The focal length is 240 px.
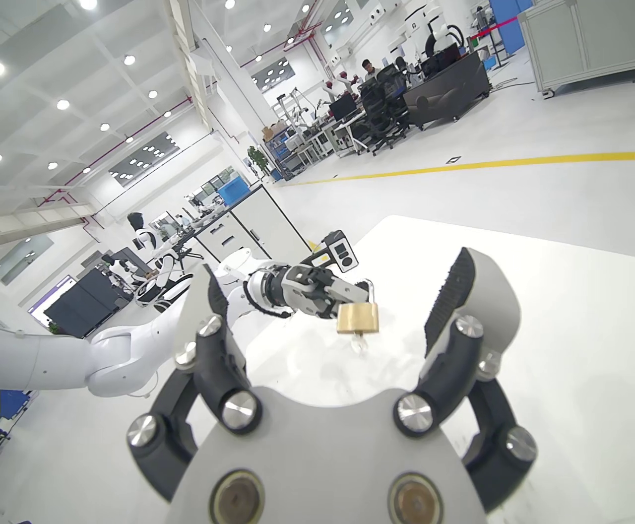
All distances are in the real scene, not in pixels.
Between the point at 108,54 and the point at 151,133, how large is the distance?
2533 mm

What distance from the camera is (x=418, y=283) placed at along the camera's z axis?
484 mm

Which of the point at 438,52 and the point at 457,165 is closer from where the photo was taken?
the point at 457,165

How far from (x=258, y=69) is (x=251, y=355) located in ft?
24.111

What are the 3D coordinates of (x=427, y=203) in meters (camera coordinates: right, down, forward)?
(0.929, -0.410, 2.017)

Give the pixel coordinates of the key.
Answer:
(357,344)

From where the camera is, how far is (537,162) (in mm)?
1576

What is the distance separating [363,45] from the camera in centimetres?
573.0

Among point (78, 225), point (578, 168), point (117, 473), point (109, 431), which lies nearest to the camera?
point (578, 168)

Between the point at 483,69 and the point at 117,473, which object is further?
the point at 483,69

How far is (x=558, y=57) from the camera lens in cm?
188.6

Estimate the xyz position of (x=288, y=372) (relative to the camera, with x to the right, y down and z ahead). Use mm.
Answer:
(-68, 265, 508)

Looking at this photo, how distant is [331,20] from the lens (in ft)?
18.994

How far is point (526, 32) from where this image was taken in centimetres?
195.3

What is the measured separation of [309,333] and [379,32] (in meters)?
7.406

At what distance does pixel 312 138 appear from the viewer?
5.719m

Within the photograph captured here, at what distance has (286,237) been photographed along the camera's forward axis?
229.6cm

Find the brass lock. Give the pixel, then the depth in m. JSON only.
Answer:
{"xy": [357, 318], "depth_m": 0.269}

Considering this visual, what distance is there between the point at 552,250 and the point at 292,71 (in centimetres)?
756.3
